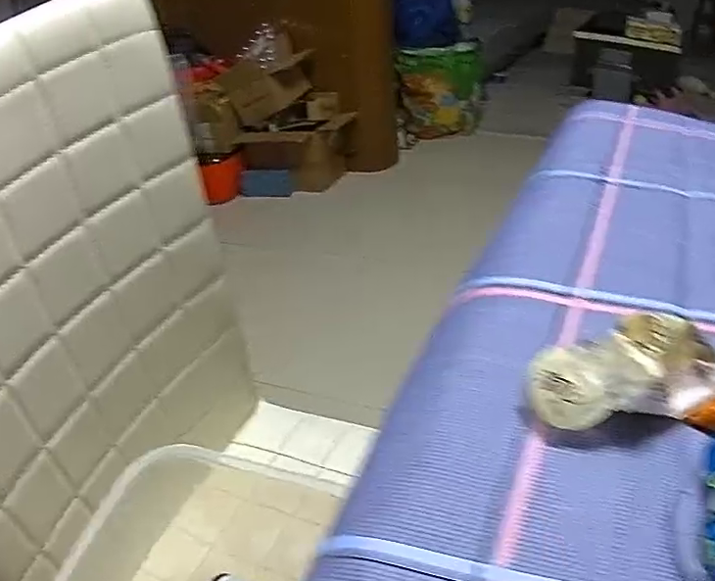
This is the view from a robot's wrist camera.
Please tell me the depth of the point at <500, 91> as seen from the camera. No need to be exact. About 328 cm
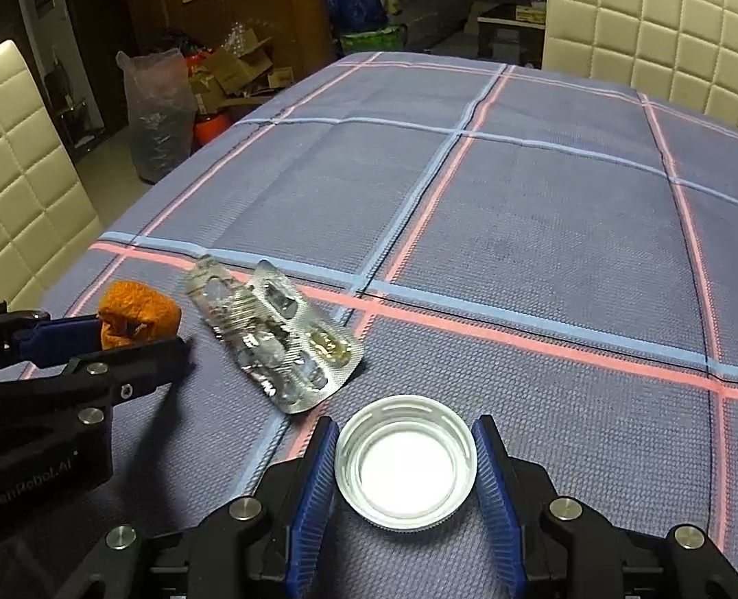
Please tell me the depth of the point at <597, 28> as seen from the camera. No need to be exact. About 44 cm
